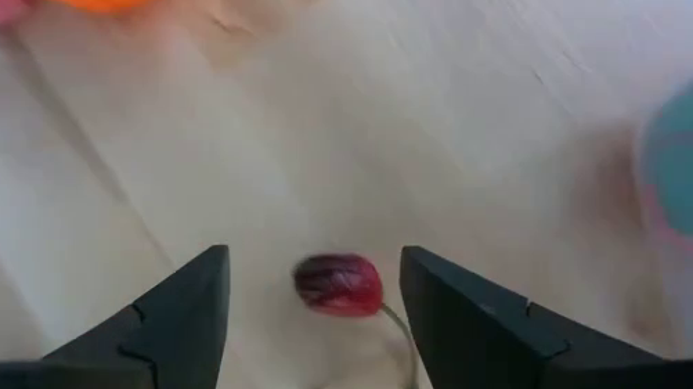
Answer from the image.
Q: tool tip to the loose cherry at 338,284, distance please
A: ~0.006 meters
